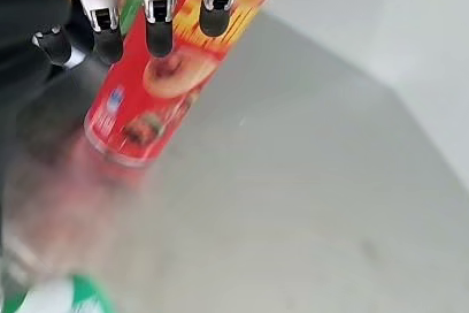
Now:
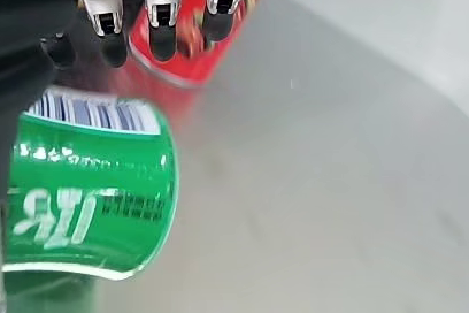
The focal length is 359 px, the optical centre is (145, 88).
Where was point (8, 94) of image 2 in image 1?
on the gripper
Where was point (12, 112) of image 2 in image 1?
on the gripper
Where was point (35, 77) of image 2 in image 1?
on the gripper
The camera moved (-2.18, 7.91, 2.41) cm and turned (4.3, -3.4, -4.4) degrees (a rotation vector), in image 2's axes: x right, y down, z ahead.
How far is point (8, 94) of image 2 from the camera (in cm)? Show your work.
Same point in image 1: it moves with the camera, so can't triangulate
Depth ≈ 6.3 cm
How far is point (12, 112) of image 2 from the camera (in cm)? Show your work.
Same point in image 1: it moves with the camera, so can't triangulate
Depth ≈ 6.5 cm
